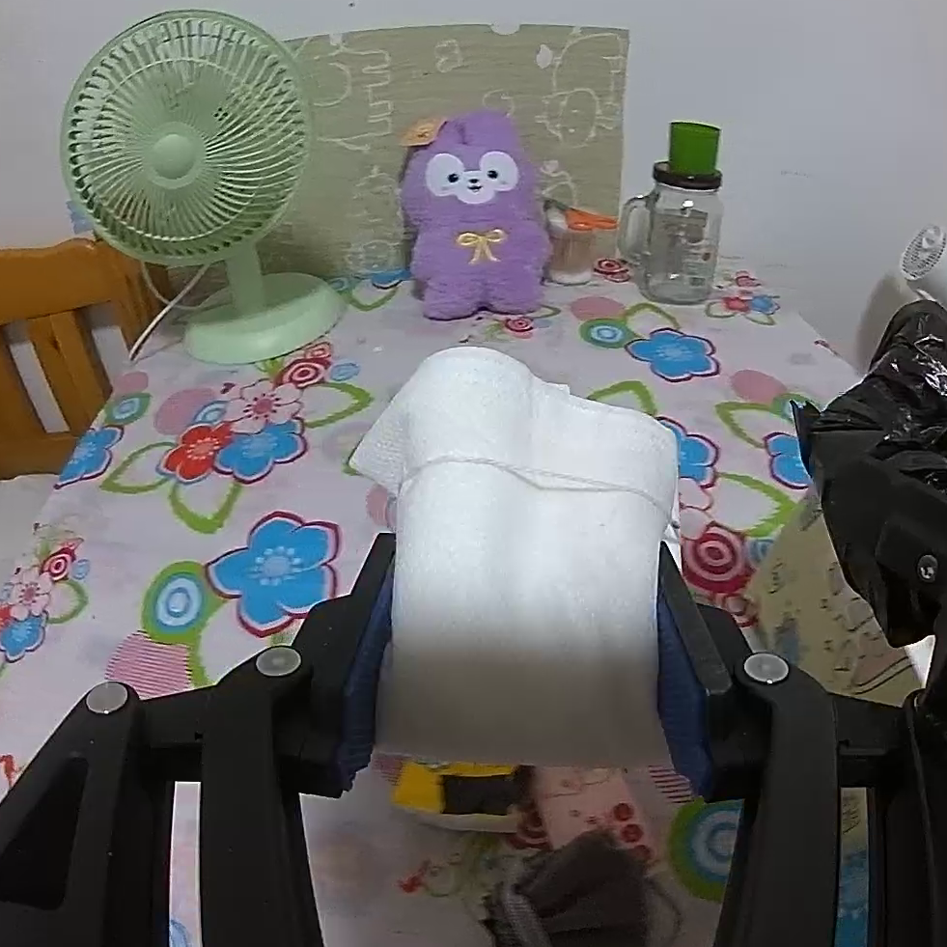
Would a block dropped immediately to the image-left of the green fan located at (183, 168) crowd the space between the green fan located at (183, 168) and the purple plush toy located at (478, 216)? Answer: no
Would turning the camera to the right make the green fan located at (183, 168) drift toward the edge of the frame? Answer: yes
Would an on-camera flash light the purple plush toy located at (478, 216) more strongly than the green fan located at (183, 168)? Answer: no
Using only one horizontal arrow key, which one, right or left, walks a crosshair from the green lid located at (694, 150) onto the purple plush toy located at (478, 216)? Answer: left
